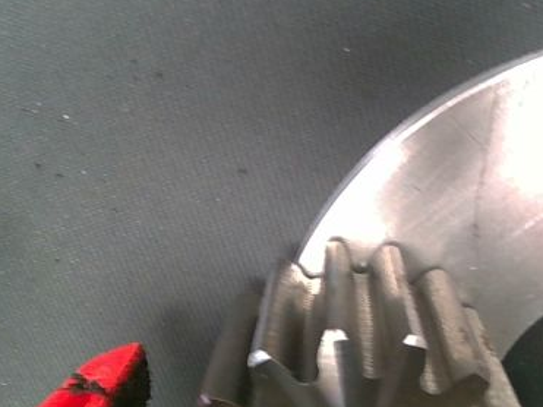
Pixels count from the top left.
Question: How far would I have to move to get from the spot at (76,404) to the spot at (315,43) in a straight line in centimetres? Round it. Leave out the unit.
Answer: 7

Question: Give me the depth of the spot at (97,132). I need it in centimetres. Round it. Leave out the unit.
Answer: 10

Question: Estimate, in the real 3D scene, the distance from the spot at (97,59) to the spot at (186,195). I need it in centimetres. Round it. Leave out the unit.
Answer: 3

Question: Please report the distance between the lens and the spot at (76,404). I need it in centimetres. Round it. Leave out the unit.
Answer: 8

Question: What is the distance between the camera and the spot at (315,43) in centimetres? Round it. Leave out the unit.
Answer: 9

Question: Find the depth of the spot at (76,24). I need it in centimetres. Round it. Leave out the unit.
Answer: 10

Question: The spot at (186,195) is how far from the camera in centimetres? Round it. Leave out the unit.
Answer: 10

